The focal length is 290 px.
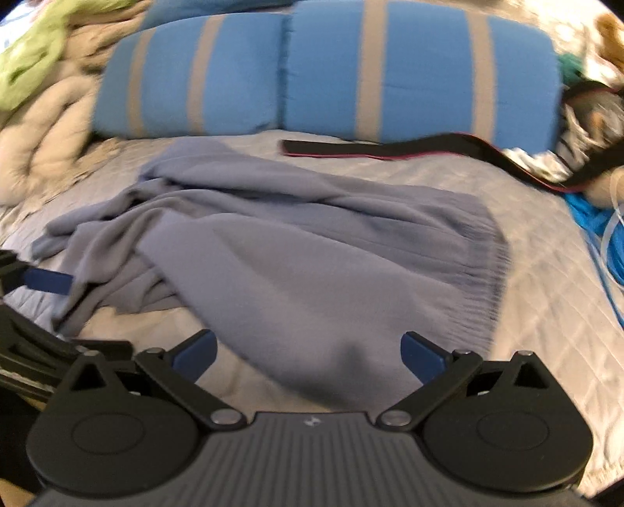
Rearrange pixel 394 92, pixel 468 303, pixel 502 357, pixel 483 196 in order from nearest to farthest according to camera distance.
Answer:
pixel 502 357 < pixel 468 303 < pixel 483 196 < pixel 394 92

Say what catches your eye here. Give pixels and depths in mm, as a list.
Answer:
- garment [293, 254]: 251 mm

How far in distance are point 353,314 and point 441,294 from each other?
74mm

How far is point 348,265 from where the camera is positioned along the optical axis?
240mm

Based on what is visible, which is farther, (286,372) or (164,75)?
(164,75)

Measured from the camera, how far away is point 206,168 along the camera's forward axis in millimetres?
357

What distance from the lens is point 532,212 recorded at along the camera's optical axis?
329mm

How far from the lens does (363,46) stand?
43.0cm

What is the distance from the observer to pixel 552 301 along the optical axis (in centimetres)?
21.3

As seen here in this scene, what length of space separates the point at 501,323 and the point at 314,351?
0.160 metres

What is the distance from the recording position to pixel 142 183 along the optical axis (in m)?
0.357

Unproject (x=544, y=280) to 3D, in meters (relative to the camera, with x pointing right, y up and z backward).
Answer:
(0.252, -0.017, -0.235)

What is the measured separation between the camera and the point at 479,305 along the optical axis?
0.665ft

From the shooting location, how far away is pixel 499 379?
0.209 feet

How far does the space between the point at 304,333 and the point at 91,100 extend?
0.899m

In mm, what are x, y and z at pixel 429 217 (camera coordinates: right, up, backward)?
(111, 43, -250)

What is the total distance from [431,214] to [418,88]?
13.27 inches

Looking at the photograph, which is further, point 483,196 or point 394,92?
point 394,92
